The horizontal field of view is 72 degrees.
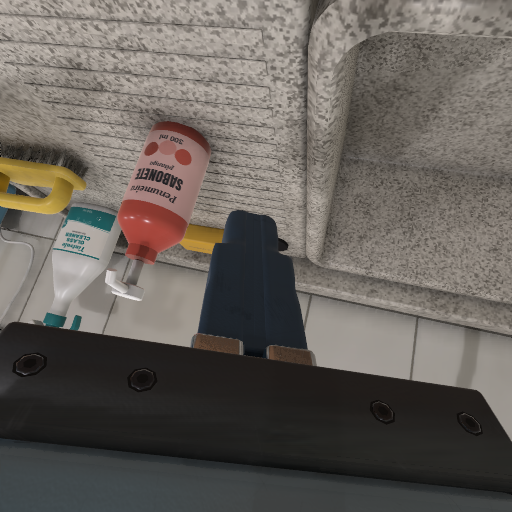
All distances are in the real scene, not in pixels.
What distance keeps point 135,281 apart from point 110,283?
0.051 metres

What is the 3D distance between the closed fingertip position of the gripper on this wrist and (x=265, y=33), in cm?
15.7

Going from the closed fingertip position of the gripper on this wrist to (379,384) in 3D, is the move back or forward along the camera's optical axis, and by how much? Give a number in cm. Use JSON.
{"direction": "back", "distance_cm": 8.4}

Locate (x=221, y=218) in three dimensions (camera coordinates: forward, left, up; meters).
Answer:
(0.561, 0.055, 0.060)

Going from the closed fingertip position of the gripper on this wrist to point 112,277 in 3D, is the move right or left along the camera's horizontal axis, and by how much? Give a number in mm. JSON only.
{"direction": "left", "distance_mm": 108}

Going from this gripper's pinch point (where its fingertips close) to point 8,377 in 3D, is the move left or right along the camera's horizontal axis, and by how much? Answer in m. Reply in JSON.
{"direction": "left", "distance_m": 0.034}

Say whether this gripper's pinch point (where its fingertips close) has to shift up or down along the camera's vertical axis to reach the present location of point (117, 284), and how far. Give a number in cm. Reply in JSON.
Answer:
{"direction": "down", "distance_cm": 3.0}

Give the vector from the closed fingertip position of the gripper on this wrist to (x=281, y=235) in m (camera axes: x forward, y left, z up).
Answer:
(0.414, -0.046, 0.027)

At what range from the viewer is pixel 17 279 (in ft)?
2.584

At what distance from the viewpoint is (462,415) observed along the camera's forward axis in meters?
0.067

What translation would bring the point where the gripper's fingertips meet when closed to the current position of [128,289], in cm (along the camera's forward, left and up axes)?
(15.8, 11.0, -3.7)

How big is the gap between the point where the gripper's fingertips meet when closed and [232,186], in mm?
300

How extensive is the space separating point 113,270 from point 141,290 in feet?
0.168

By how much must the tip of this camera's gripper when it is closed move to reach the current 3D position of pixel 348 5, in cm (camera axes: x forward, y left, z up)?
(3.8, -5.5, 13.1)

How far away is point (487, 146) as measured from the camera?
22.61 inches

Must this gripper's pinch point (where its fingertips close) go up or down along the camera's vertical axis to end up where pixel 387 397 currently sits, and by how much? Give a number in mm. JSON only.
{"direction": "down", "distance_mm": 34}

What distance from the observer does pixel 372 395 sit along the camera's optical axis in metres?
0.067

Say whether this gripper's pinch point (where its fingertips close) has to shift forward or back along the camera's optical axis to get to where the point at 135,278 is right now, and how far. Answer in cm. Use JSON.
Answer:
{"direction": "forward", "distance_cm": 17.1}

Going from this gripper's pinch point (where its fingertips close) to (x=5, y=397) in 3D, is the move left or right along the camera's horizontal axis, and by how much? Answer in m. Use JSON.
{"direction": "left", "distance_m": 0.032}
